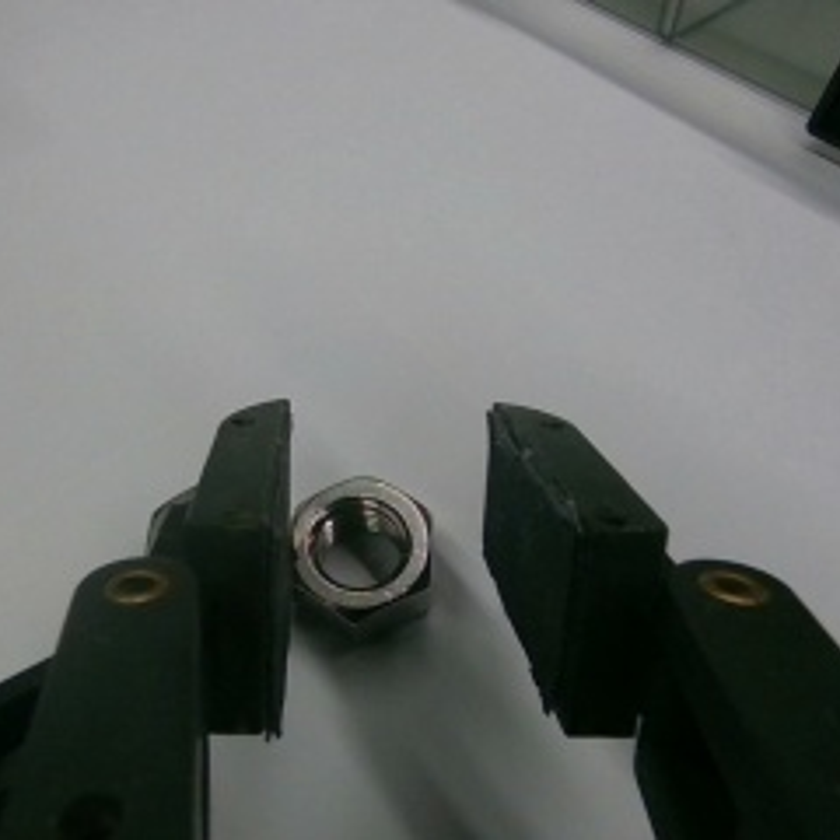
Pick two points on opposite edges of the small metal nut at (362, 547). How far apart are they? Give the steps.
Real size ≈ 2.3 cm
Edges: (362, 477), (362, 638)
Size in pixels = 638 − 477 = 161 px
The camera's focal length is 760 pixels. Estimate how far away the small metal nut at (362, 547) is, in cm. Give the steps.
Distance = focal length × real size / size in pixels = 760 × 2.3 / 161 = 10.9 cm
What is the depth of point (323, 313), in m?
0.152
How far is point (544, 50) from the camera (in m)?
0.195
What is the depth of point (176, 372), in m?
0.147
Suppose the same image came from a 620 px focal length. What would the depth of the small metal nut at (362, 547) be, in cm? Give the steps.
Distance = focal length × real size / size in pixels = 620 × 2.3 / 161 = 8.9 cm
